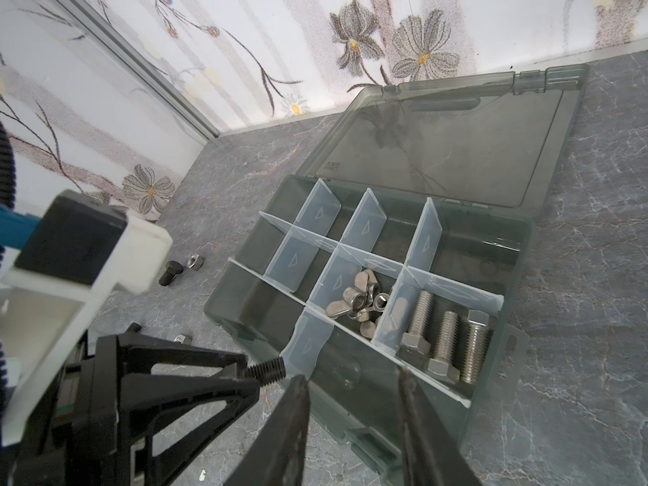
> Camera-to-pixel <192, 308> range? (in millimeters)
Around 449 mm.
> What's the depth to pixel <492, 104>? (in millimeters)
Around 305 mm.
> depth of pixel <587, 239>
(in millimeters)
Around 201 mm.
